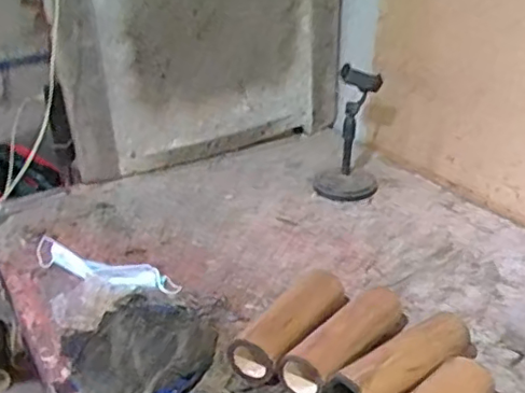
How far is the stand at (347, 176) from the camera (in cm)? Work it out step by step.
Endpoints: (372, 74), (341, 201)
Physical size ~ 22.5 cm
Apparent size = sqrt((372 - 341)**2 + (201 - 74)**2) = 131 px
Focal length ~ 640 px
Depth = focal length * physical size / apparent size = 640 * 22.5 / 131 = 109.9 cm
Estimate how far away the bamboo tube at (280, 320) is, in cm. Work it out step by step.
Endpoints: (334, 274), (237, 374)
Physical size ~ 16.7 cm
Apparent size = sqrt((334 - 237)**2 + (374 - 274)**2) = 139 px
Depth = focal length * physical size / apparent size = 640 * 16.7 / 139 = 76.9 cm
